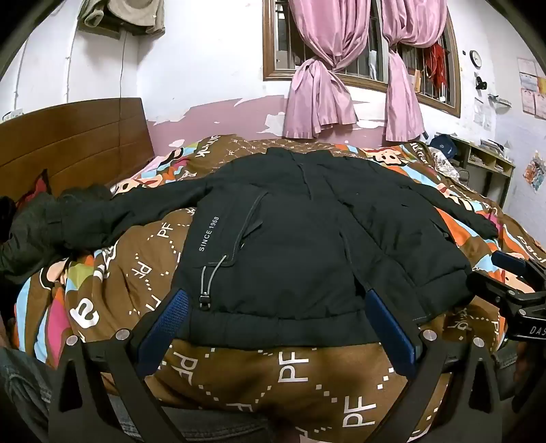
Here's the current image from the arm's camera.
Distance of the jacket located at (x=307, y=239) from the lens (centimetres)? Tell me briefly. Depth: 24.3 cm.
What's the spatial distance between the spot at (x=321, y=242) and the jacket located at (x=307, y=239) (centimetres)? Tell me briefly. Approximately 1.8 cm.
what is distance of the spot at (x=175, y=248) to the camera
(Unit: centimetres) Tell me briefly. Depth: 27.0 cm.
